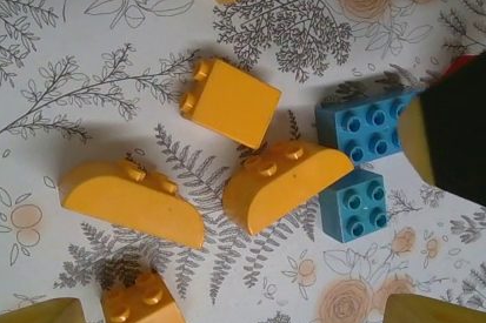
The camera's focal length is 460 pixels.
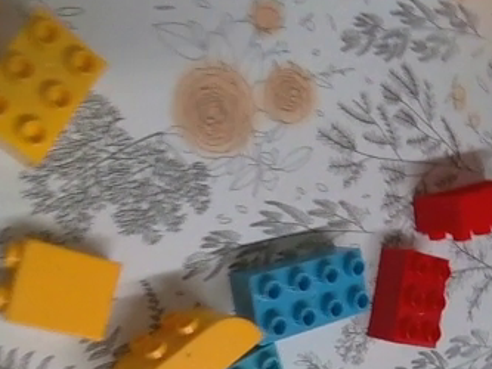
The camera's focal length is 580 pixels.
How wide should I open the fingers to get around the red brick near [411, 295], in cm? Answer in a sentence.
The breadth of the red brick near [411, 295] is about 4 centimetres.
